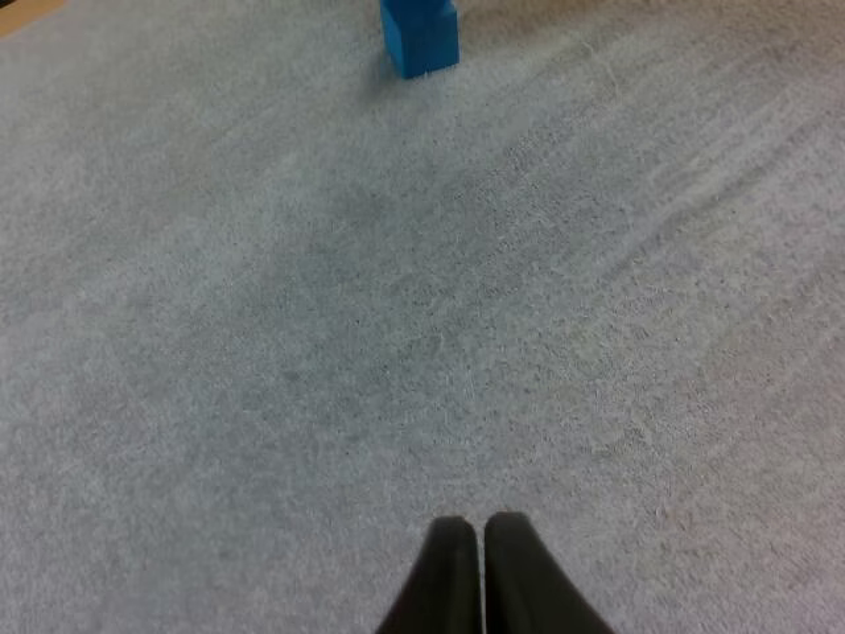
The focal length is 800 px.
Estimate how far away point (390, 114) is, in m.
0.513
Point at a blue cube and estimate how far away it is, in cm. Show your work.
Location: (420, 36)
Endpoints: (384, 39), (458, 39)
Span in the image = 458 - 384 = 74 px
True span ~ 4.9 cm
Depth = focal length * true span / span in the image = 800 * 4.9 / 74 = 53.0 cm
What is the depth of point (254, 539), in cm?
37.4
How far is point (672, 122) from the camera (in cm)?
49.3
